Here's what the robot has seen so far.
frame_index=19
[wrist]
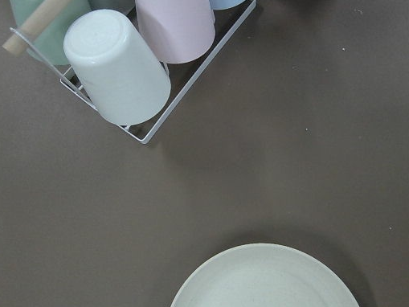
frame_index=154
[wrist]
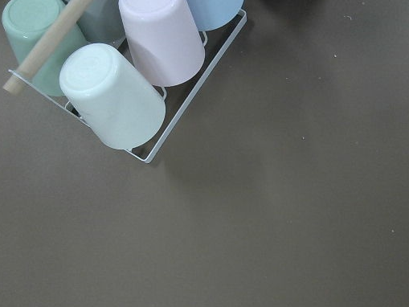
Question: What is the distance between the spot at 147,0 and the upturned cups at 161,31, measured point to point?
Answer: About 2.7 centimetres

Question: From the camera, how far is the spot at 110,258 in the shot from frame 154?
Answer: About 43.9 centimetres

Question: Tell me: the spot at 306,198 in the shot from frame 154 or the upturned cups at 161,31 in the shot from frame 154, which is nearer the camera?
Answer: The upturned cups at 161,31 in the shot from frame 154

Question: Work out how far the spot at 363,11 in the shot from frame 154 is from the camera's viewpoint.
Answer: About 45.6 centimetres

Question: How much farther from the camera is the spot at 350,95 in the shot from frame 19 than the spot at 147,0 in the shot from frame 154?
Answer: 11.2 centimetres

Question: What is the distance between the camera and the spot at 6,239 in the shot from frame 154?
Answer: About 46.6 centimetres

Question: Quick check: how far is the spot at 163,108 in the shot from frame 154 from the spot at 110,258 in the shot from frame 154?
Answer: About 19.2 centimetres

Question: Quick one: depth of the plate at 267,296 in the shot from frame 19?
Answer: About 38.6 centimetres

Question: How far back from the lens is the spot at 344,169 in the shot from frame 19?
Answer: About 41.0 centimetres

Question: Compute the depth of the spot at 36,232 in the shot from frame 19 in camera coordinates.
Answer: About 43.0 centimetres

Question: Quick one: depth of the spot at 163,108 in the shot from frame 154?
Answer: About 37.2 centimetres

